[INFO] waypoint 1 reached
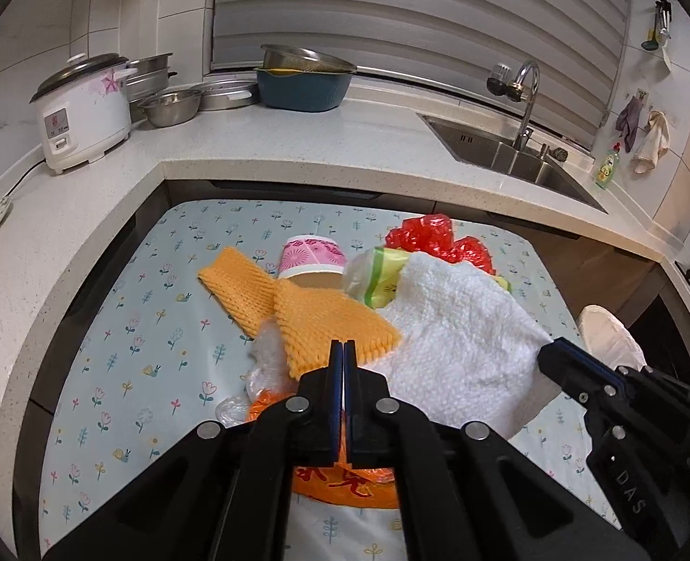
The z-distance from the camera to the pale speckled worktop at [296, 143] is 18.7 inches.
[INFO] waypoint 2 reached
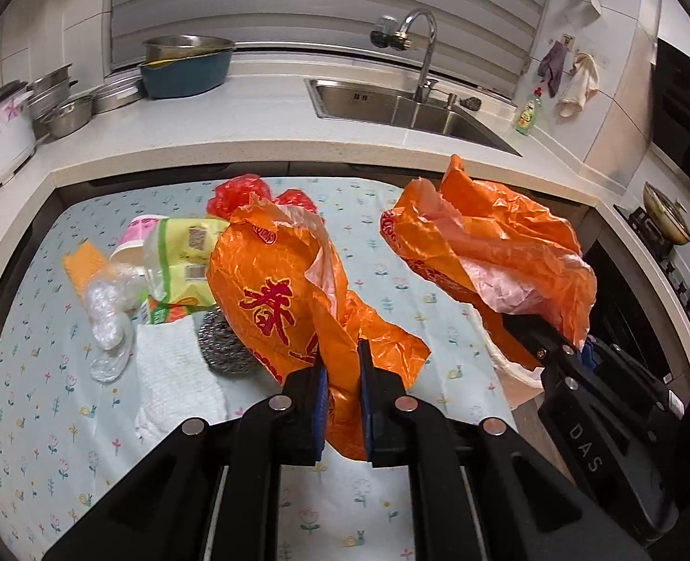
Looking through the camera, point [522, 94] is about 35.4 inches away.
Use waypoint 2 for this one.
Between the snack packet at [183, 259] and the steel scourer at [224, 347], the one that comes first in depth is the steel scourer.
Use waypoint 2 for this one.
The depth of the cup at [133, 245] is 10.5 inches.
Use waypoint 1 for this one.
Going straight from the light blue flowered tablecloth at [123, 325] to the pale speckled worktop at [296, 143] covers 16.1 inches.
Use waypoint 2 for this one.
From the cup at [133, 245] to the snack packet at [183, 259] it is 3.4 inches.
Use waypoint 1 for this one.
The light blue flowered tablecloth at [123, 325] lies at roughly 10.4 inches from the camera.
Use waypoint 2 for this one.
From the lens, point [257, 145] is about 16.2 inches away.
